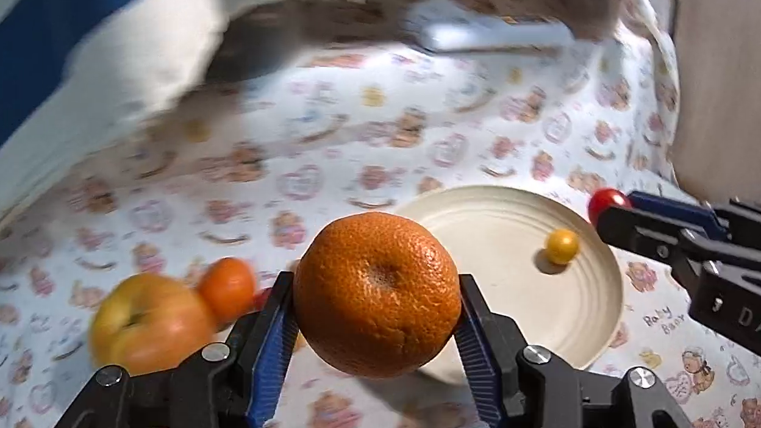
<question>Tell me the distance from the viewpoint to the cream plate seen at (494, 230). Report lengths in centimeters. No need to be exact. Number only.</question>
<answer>30</answer>
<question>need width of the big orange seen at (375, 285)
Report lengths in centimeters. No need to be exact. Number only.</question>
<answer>4</answer>
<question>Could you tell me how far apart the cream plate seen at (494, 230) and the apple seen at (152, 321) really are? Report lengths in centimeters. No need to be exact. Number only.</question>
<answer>26</answer>
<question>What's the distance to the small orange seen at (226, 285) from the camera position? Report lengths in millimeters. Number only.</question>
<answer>237</answer>
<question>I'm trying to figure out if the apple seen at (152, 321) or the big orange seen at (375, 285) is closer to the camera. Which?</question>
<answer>big orange</answer>
